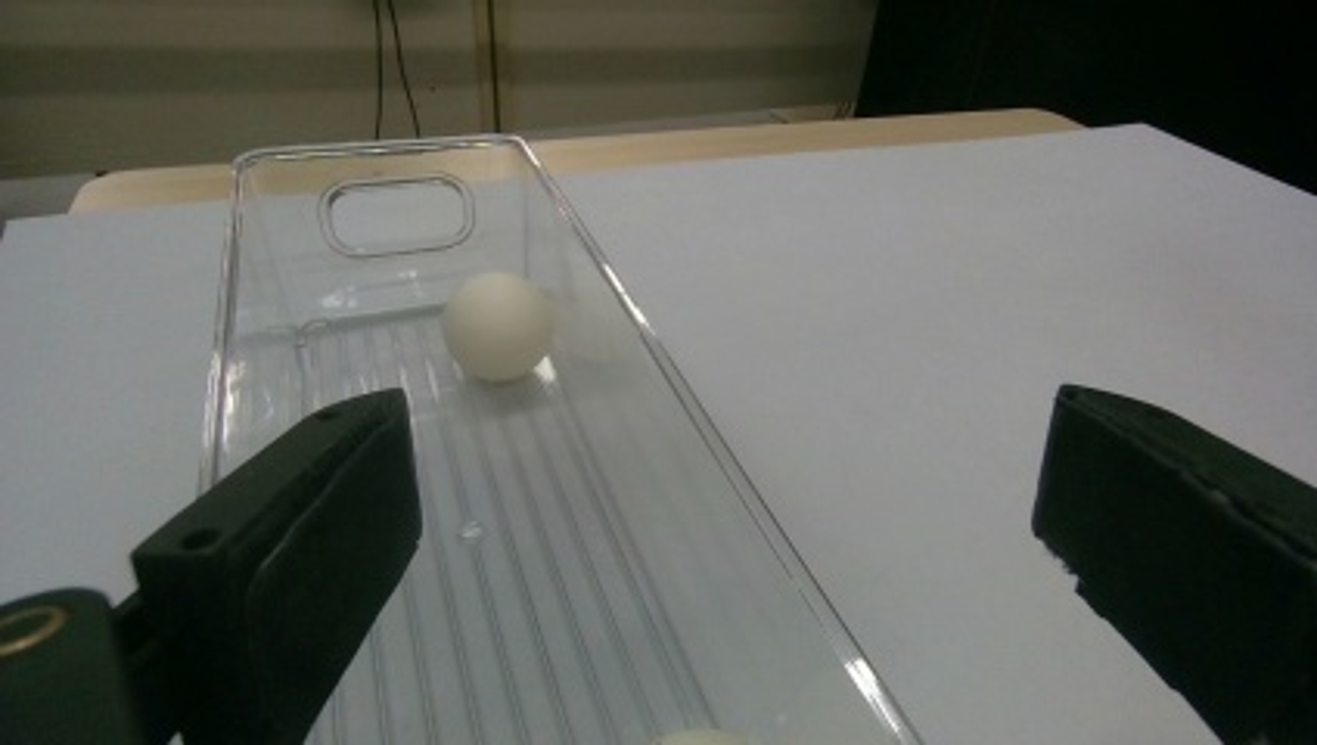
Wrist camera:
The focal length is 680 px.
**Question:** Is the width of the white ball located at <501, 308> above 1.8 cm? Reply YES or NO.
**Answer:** YES

